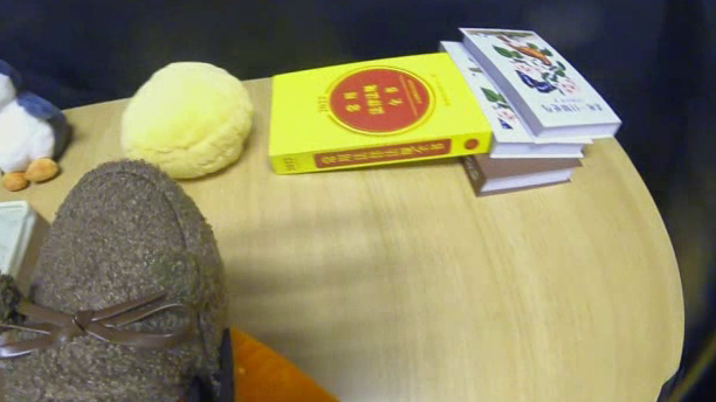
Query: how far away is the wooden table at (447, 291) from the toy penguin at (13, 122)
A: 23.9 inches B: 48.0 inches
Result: A
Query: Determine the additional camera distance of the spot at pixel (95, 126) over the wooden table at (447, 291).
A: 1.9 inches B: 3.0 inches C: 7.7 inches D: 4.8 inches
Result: D
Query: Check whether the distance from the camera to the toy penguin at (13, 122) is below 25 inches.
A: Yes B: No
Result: A
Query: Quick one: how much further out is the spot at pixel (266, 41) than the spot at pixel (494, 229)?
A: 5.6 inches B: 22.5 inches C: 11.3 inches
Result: A
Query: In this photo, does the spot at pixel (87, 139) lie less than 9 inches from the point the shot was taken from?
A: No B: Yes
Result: A
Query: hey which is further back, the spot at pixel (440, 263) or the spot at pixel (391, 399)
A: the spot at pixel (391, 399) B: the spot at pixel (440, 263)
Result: B
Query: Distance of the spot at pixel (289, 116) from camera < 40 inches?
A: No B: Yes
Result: B
